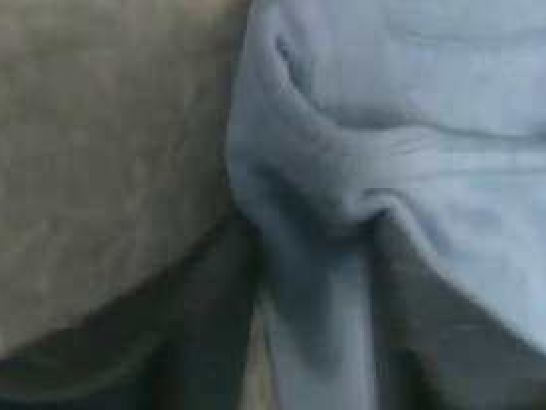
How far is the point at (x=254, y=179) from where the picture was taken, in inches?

5.8 inches

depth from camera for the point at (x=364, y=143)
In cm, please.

15.0 centimeters

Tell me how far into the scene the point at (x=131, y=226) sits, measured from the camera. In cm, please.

14.4 centimeters

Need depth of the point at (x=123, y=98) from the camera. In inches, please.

5.3 inches

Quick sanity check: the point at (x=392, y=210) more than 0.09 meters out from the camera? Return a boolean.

True

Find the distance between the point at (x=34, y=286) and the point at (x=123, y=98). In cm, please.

3.6 centimeters

